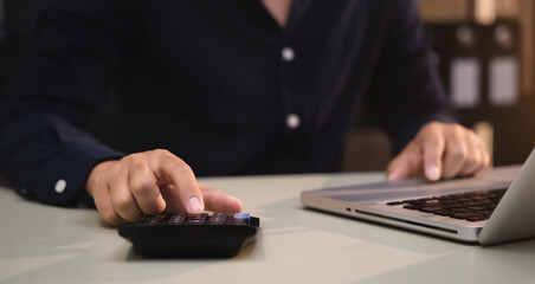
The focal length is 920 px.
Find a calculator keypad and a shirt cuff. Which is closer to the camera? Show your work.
Calculator keypad: pixel (199, 219), depth: about 79.1 cm
Shirt cuff: pixel (69, 175), depth: about 103.5 cm
Comparison: 79.1 < 103.5
Answer: calculator keypad
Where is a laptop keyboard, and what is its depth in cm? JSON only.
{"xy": [457, 205], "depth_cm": 87.8}
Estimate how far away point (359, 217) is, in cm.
90.7
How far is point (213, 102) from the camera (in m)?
1.501
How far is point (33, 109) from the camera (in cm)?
122.4
